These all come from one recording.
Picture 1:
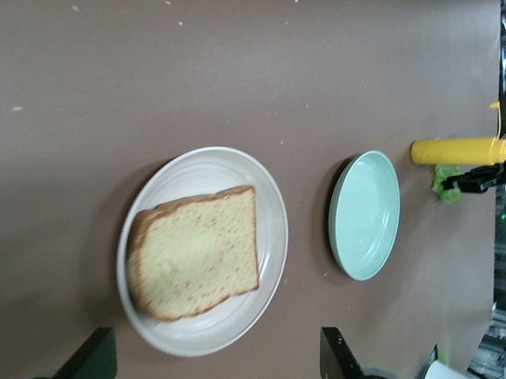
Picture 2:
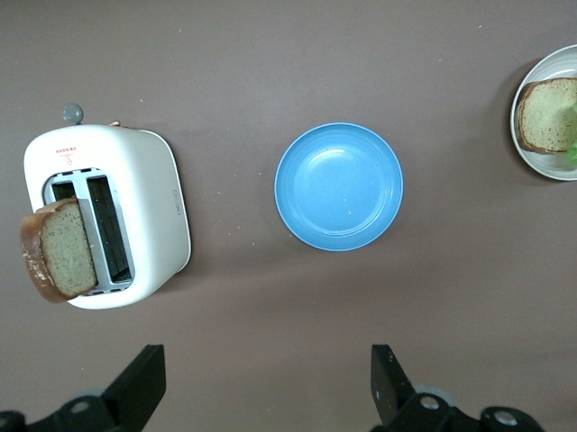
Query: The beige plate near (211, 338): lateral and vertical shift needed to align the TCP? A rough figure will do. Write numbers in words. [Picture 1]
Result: two centimetres left, nine centimetres down
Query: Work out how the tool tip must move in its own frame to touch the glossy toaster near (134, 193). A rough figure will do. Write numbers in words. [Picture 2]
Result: seventeen centimetres left, seven centimetres up, twenty-five centimetres forward
